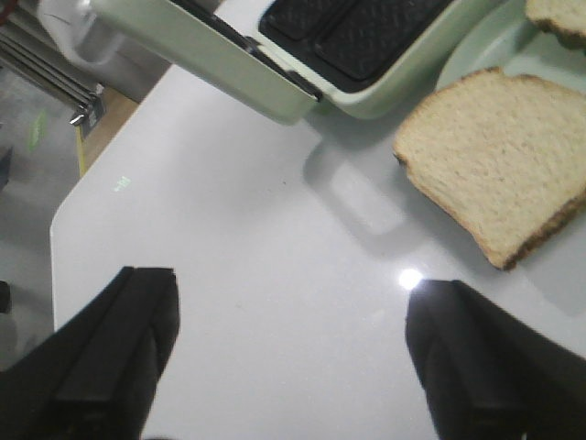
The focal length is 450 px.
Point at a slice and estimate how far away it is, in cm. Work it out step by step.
Pixel: (493, 146)
Endpoints: (446, 210), (568, 89)
Span in the image = sqrt((568 - 446)^2 + (210 - 89)^2) = 172 px
True span ≈ 10.6 cm
Depth = focal length * true span / span in the image = 450 * 10.6 / 172 = 27.7 cm
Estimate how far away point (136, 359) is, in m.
0.081
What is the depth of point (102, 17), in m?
0.256
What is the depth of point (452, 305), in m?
0.097
